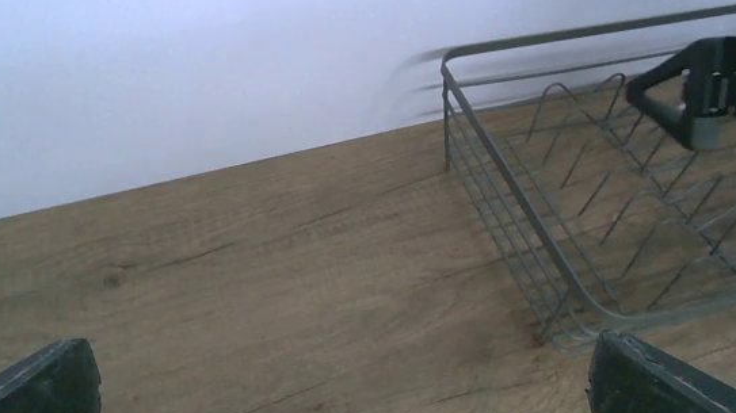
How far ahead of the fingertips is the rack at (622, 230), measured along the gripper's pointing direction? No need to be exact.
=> 33 cm
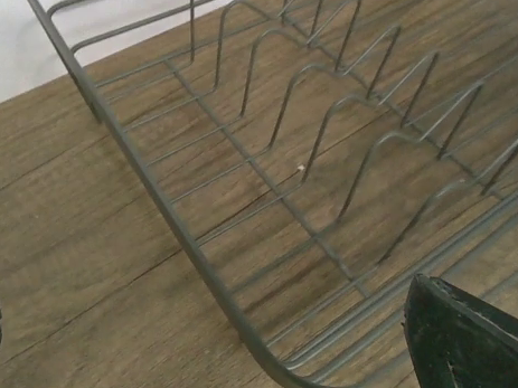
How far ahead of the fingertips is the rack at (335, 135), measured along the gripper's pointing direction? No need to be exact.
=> 21 cm
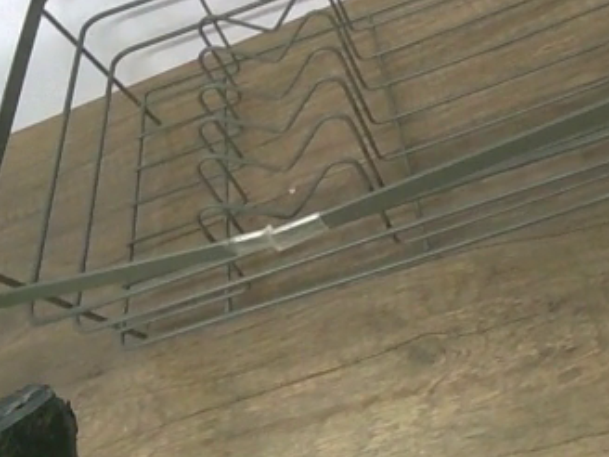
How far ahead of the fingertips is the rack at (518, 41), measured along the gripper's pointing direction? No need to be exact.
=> 39 cm
